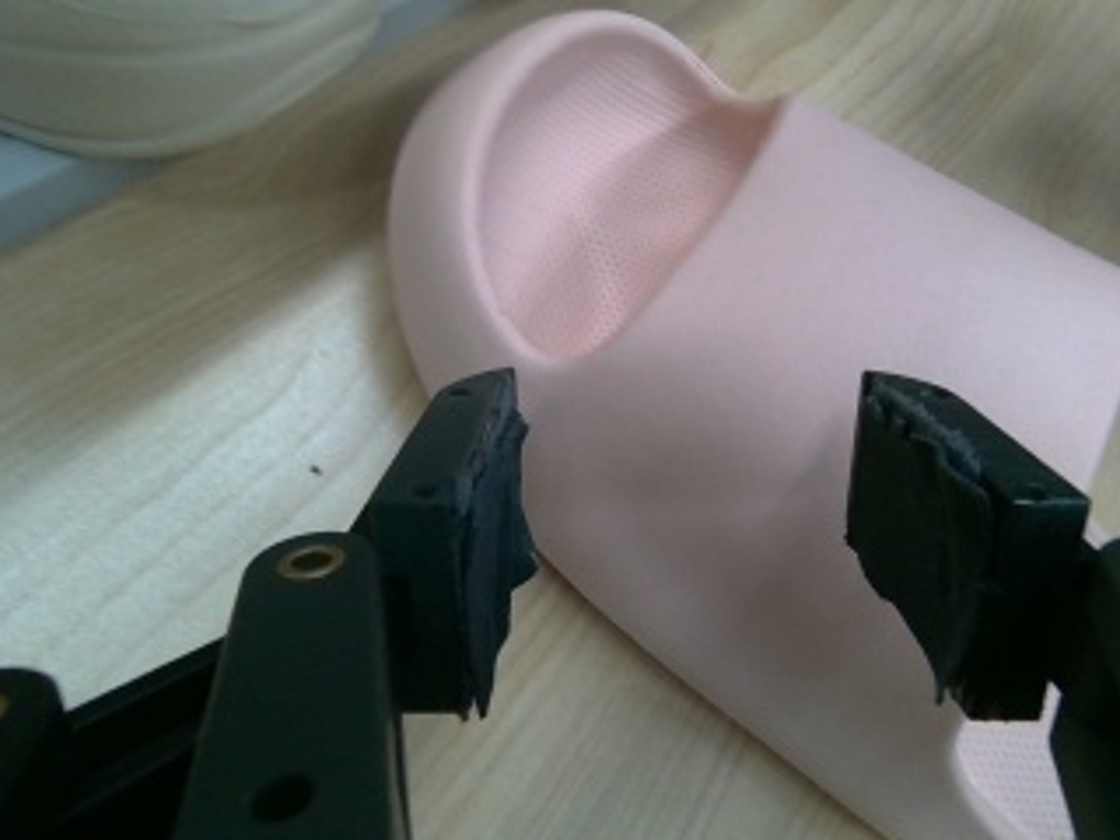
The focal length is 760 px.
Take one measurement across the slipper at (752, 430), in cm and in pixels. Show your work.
Real span ≈ 10.4 cm
Edge pixels: (641, 641), (898, 155)
Span in the image = √((898 - 641)² + (641 - 155)²) = 550 px
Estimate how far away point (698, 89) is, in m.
0.167
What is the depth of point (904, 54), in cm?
26.7
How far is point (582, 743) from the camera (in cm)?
14.5
